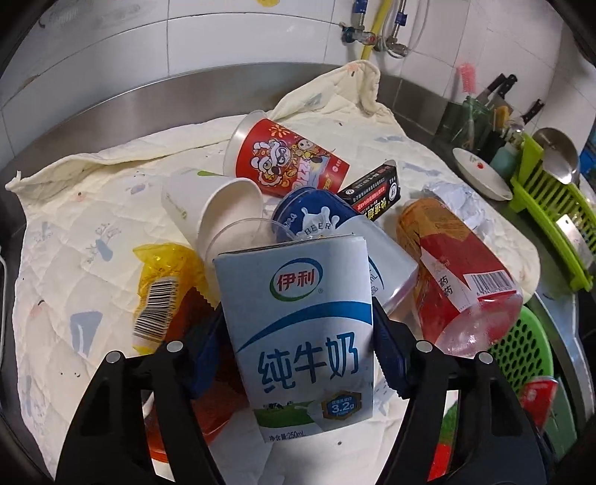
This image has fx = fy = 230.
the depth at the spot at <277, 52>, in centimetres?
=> 33.3 centimetres.
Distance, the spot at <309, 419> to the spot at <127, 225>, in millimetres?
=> 253 millimetres.
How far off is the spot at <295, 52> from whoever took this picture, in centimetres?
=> 35.0 centimetres.
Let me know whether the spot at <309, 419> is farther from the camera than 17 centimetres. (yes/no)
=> No.
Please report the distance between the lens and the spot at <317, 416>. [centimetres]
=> 9.1 centimetres.
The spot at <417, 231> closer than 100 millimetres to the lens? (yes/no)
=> No.
